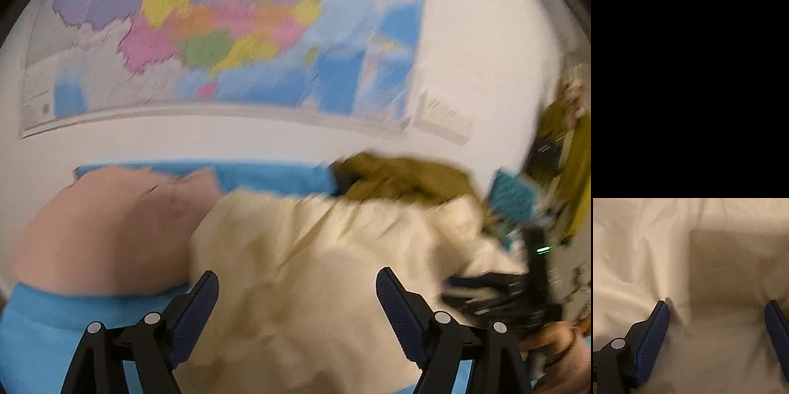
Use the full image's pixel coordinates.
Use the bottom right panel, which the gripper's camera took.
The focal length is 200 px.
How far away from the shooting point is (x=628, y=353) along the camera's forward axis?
0.08 metres

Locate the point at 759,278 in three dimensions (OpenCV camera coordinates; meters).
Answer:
(0.040, -0.010, 0.111)

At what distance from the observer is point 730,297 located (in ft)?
0.37

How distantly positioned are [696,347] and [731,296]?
3.6cm

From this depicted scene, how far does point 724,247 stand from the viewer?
0.12 meters

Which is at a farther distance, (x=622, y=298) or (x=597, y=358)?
(x=622, y=298)

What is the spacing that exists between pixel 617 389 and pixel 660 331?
0.04 m

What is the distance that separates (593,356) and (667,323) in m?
0.04

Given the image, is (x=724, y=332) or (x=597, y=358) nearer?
(x=597, y=358)

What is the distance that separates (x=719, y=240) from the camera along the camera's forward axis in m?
0.12

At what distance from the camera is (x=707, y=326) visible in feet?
0.36

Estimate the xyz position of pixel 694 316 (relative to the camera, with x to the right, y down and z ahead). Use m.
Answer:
(0.002, 0.012, 0.114)

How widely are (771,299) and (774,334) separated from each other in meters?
0.02

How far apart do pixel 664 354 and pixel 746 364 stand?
0.138 feet

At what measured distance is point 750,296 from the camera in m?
0.11

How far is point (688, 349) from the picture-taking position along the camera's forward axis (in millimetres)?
103

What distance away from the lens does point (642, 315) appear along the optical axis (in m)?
0.12

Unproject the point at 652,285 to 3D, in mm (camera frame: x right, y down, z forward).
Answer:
(-24, -6, 122)

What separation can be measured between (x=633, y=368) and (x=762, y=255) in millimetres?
94

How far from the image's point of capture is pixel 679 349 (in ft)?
0.34
